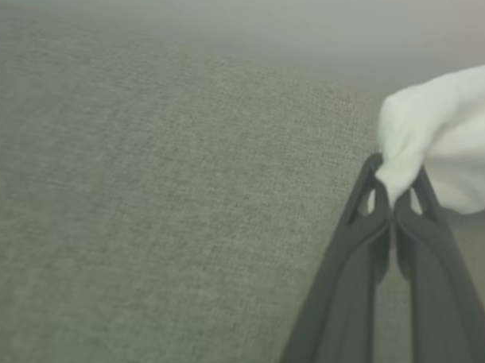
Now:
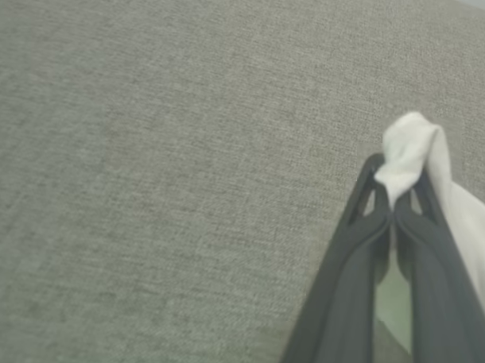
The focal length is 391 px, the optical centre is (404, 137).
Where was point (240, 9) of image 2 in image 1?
[135, 361]
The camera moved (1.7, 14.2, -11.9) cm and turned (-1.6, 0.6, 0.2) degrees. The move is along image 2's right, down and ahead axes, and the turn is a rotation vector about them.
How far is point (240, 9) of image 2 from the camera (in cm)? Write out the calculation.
In image 1: (135, 361)
Lens distortion: too large to triangulate
Estimated depth ≈ 23.3 cm
